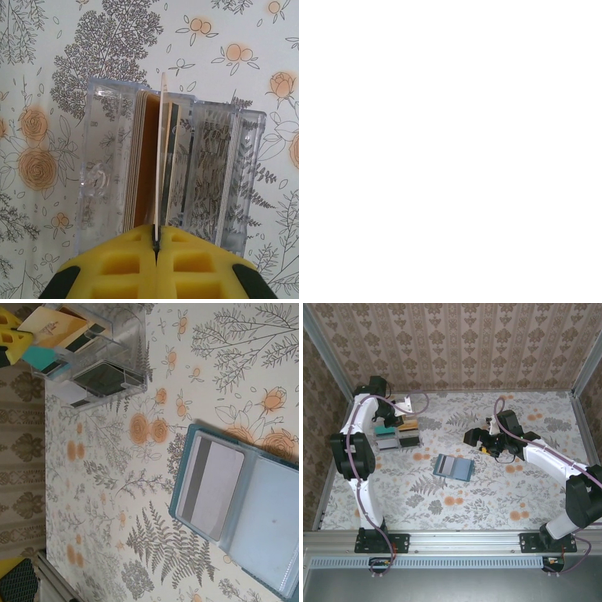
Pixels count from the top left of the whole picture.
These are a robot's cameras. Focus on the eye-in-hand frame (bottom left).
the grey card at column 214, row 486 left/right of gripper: right
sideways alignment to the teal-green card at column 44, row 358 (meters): left: 0.16
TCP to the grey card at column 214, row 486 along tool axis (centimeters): 16
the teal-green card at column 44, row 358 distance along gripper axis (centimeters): 33
